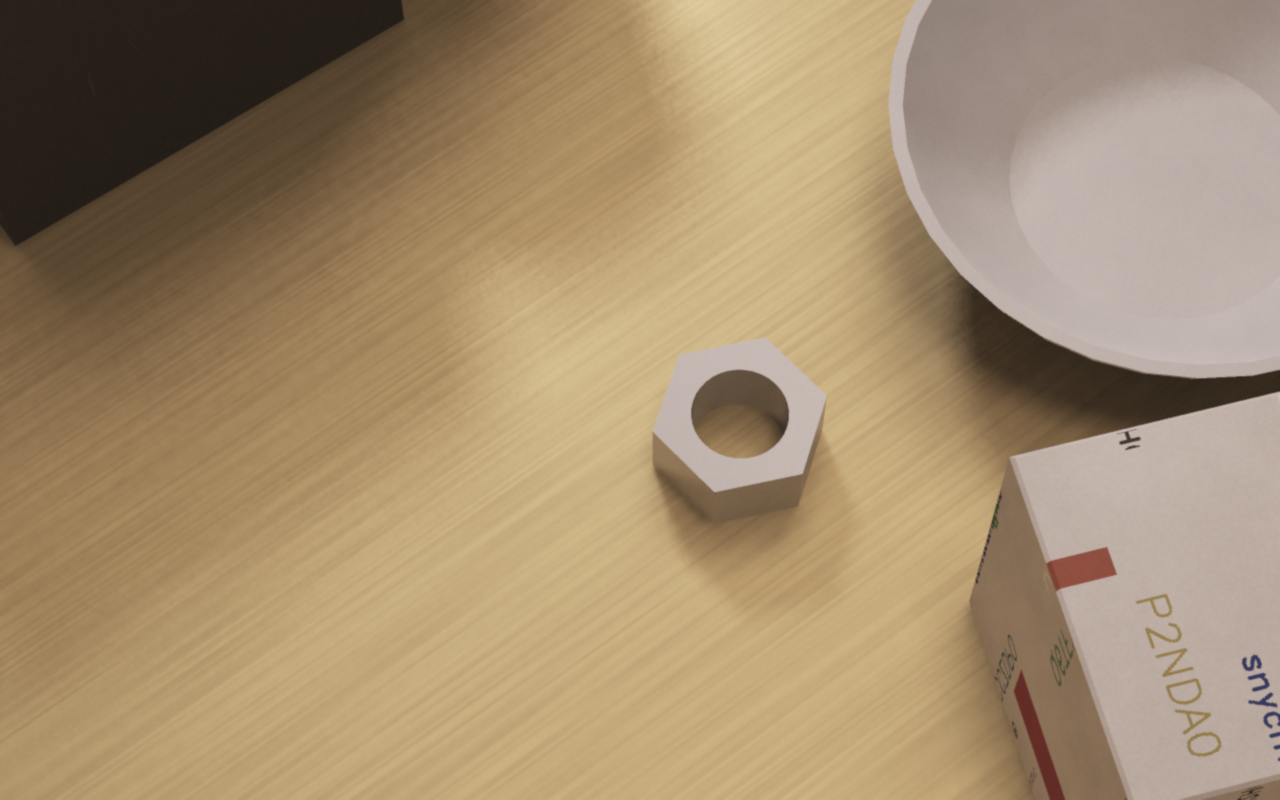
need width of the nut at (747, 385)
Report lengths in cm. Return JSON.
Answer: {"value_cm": 3.3}
